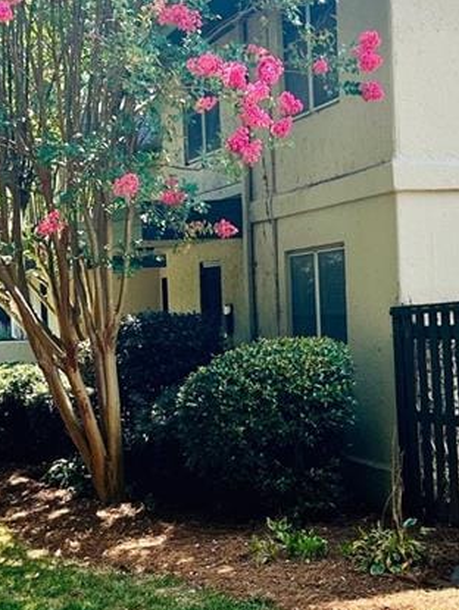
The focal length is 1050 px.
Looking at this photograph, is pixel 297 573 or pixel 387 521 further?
pixel 387 521

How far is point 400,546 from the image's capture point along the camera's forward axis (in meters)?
7.56

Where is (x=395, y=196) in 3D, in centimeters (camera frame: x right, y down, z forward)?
(149, -98, 937)

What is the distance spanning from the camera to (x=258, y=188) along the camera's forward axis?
12470 millimetres

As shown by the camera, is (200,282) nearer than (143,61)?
No

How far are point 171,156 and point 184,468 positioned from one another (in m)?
3.49

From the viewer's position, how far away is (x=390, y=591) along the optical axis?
6877mm

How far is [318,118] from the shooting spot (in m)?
11.0

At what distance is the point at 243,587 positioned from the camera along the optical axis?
7198 millimetres

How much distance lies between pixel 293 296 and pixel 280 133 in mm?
3267

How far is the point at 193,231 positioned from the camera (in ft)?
33.0

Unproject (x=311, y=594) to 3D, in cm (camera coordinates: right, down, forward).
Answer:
(54, 191, 689)

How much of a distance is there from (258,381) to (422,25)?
3.57m

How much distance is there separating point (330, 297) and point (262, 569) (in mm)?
3926

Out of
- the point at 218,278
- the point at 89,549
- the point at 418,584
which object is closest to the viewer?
the point at 418,584

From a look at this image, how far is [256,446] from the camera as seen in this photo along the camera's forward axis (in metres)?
8.91

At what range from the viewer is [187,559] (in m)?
8.12

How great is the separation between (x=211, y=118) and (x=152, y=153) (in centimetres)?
621

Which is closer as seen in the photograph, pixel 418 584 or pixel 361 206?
pixel 418 584

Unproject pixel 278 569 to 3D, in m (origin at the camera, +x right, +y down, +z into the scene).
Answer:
(0.36, 1.92, 7.61)

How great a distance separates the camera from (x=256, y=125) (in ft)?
28.0

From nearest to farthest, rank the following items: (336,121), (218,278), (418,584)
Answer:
(418,584)
(336,121)
(218,278)

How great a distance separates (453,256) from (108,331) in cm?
334
